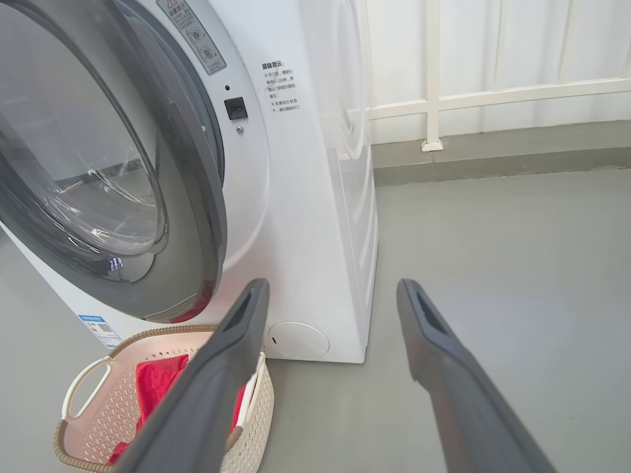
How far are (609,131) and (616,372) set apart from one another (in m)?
0.94

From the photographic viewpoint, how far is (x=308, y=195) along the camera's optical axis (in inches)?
14.63

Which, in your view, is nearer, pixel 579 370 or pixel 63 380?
pixel 579 370

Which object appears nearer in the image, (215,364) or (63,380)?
(215,364)

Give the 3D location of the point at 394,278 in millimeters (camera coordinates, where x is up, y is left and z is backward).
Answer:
(-97, -184, -737)

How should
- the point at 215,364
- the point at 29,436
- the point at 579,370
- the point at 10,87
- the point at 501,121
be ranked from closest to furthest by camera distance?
the point at 215,364
the point at 10,87
the point at 579,370
the point at 29,436
the point at 501,121

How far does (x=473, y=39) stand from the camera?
960 millimetres

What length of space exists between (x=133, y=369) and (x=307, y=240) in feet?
1.31

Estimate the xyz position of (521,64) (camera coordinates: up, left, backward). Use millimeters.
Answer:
(543, -651, -967)

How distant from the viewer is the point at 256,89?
31.7 cm

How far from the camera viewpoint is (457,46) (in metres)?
0.98

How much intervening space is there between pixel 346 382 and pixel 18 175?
595mm

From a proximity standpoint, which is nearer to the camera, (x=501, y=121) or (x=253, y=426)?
(x=253, y=426)

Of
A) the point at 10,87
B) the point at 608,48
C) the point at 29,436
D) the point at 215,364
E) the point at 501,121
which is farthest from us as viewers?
the point at 501,121

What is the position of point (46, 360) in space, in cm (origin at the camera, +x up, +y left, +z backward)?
(-28.7, 62.0, -72.4)

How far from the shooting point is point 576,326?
1.758 feet

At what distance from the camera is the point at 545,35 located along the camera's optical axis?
0.91 metres

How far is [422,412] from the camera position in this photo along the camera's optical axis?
473mm

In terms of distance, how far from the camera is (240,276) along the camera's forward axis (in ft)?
1.55

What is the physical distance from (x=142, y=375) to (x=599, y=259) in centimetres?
89.9

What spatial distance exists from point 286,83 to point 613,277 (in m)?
0.73

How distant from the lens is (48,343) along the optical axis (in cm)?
76.8

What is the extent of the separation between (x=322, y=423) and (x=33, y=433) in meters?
0.55
